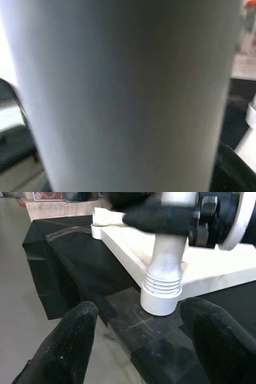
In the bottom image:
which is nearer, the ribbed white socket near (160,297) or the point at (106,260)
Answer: ribbed white socket near (160,297)
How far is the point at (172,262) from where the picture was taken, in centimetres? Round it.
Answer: 20
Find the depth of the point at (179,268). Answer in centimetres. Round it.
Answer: 21
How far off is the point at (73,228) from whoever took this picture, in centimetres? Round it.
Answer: 58
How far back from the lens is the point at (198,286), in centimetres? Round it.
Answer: 27
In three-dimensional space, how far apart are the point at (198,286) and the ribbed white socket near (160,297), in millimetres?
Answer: 86
